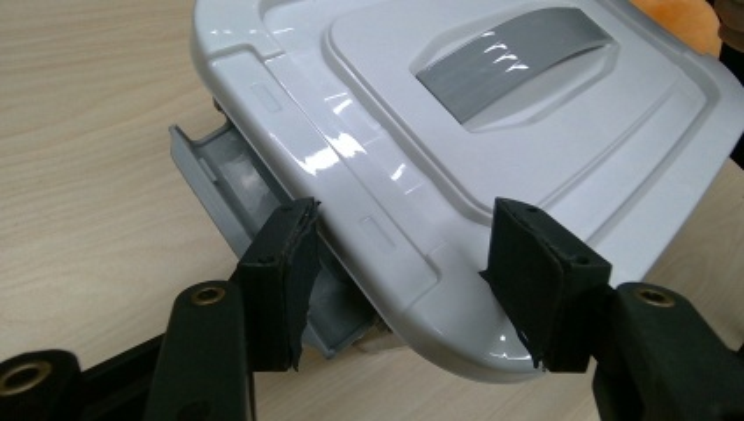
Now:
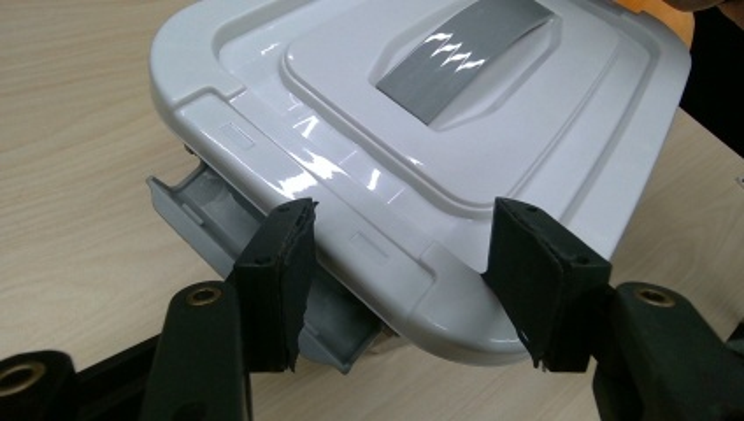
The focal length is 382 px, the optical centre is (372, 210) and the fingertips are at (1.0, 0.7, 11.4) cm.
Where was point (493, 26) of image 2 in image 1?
[547, 38]
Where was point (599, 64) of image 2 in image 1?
[652, 97]
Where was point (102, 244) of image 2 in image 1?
[128, 237]
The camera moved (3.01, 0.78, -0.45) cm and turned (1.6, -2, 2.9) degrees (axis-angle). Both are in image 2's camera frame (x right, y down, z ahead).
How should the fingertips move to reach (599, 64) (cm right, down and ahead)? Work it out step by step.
In image 1: (652, 97)
Lens distortion: small
With the camera's turn undone = (652, 97) rotated by (-1.6, 2, -2.9) degrees = (665, 91)
Shift in x = 665 - 599 = 66 px
Pixels from centre = 665 - 372 = 293 px
Depth = (focal length * move right - pixels from centre * move ahead) / shift = (382 * 3.01 - 293 * (-0.45)) / 66 = (1149.82 - (-131.85)) / 66 = 1281.67 / 66 = 19.4 cm
Right of the camera = (x - centre x) * depth / focal length = (599 - 372) * 19.4 / 382 = 11.5 cm
Down from the camera = (y - centre y) * depth / focal length = (64 - 210) * 19.4 / 382 = -7.4 cm
Offset = (right, down, depth) - fingertips = (11.5, -7.4, 19.4) - (1.0, 0.7, 11.4) = (10.5, -8.1, 8.0) cm
If I closed now, would that point be between the fingertips? no
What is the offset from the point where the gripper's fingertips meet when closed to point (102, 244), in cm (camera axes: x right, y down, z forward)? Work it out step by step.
In image 1: (128, 237)
Lens distortion: small
With the camera's turn undone = (128, 237) rotated by (-1.6, 2, -2.9) degrees = (148, 259)
Shift in x = 148 - 102 = 46 px
Pixels from centre = 148 - 372 = -224 px
Depth = (focal length * move right - pixels from centre * move ahead) / shift = (382 * 3.01 - (-224) * (-0.45)) / 46 = (1149.82 - 100.8) / 46 = 1049.02 / 46 = 22.8 cm
Right of the camera: about -16.3 cm
Down from the camera: about 2.0 cm
Offset = (right, down, depth) - fingertips = (-16.3, 2.0, 22.8) - (1.0, 0.7, 11.4) = (-17.3, 1.3, 11.4) cm
If I closed now, would that point be between the fingertips? no
